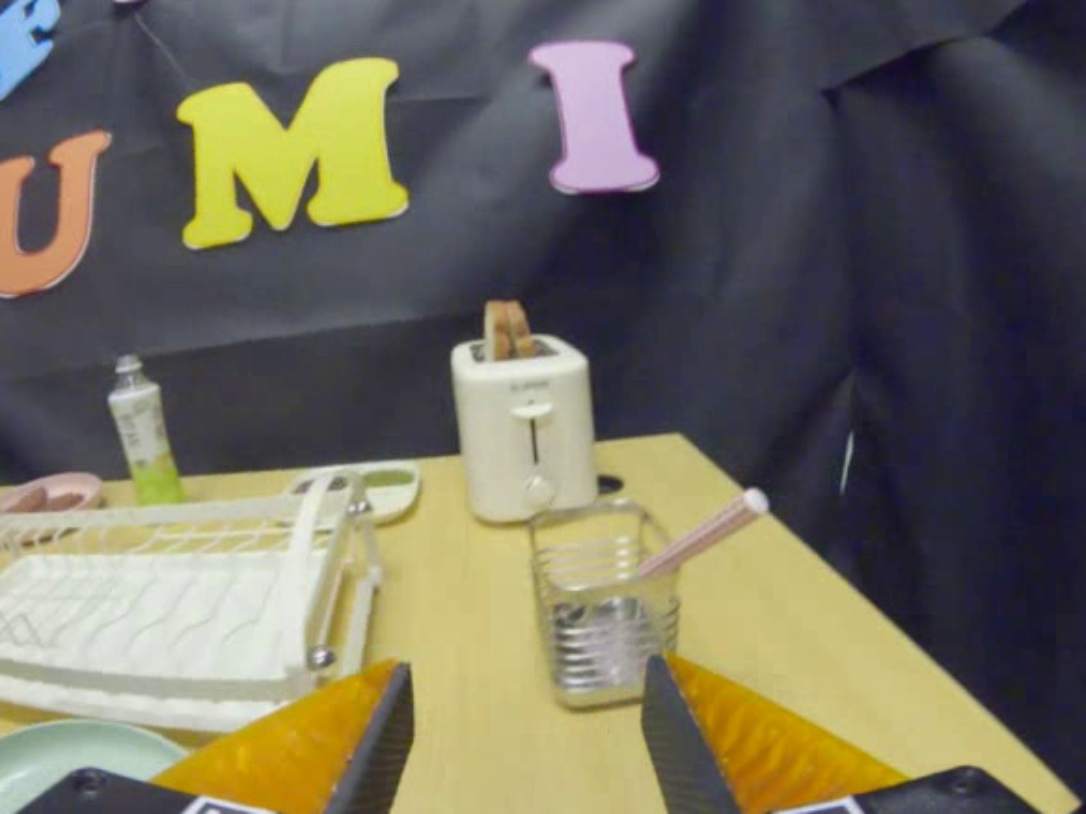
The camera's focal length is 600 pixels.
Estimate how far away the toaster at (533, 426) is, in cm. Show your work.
Real size ~ 12.0 cm
Opposite edges: (460, 435), (591, 420)
Size in the image = sqrt((591 - 460)**2 + (435 - 420)**2) = 132 px
Depth = focal length * real size / size in the image = 600 * 12.0 / 132 = 54.5 cm
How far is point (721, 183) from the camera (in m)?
0.82
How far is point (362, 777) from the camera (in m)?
0.09
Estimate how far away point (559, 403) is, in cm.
52.8
